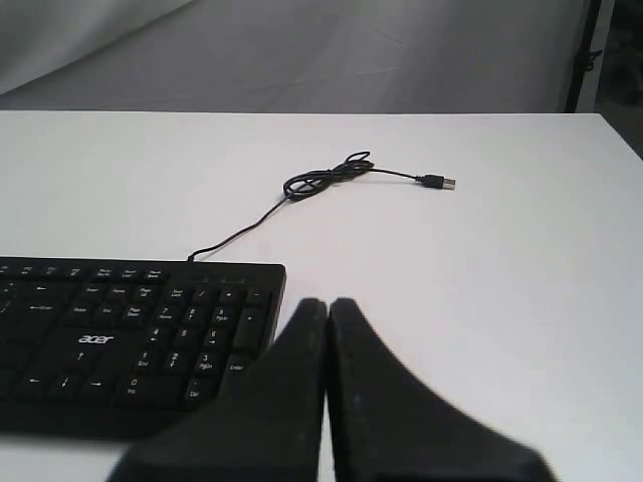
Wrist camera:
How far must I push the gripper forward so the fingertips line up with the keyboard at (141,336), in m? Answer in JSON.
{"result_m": 0.161}
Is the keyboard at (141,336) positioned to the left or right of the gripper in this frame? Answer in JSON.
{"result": "left"}
